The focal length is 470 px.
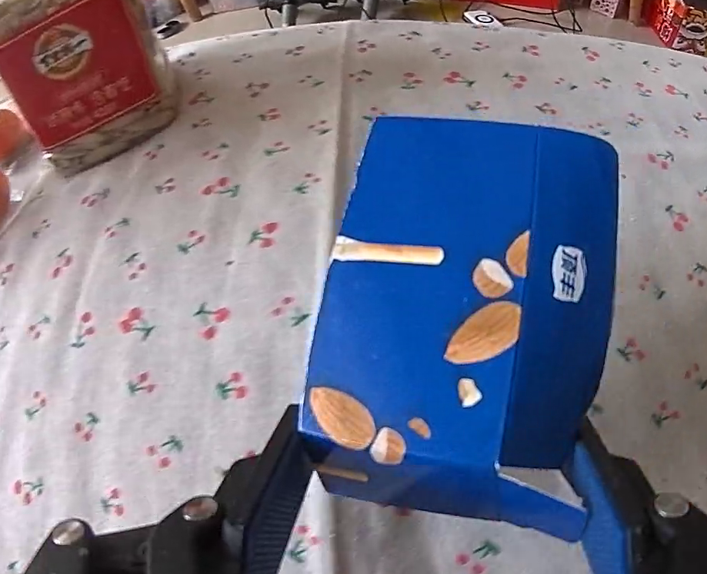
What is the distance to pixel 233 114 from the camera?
250 millimetres

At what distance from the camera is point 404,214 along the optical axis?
11.7 centimetres

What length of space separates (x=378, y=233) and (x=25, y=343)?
184 millimetres

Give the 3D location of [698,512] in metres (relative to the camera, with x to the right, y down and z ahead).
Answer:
(0.059, 0.041, 0.060)

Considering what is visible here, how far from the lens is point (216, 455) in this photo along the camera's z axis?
154 millimetres

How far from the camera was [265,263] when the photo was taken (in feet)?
0.636

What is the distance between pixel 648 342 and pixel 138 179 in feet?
0.847

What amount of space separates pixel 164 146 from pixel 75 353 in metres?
0.124

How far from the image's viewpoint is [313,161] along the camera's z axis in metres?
0.223

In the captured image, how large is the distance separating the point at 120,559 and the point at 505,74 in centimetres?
29.5

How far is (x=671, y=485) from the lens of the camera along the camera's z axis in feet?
0.436

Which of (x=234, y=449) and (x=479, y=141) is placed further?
(x=234, y=449)

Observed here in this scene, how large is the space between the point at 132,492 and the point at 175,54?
28.7 cm

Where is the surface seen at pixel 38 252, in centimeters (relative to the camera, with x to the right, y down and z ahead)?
(-17.3, -1.9, 21.5)

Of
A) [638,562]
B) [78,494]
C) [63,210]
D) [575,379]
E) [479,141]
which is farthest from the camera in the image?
[63,210]

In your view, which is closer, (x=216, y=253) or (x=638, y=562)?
(x=638, y=562)

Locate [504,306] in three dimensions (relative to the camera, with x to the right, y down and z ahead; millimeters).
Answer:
(32, 4, 98)

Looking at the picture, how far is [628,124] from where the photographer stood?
23.2cm

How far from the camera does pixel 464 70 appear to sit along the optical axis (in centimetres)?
26.3

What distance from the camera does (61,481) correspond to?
15.2 centimetres

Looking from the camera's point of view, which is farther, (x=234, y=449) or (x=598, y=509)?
(x=234, y=449)

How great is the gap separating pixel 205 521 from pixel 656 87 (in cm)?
34.1

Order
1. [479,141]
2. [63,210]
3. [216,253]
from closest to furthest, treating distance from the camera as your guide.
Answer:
[479,141]
[216,253]
[63,210]
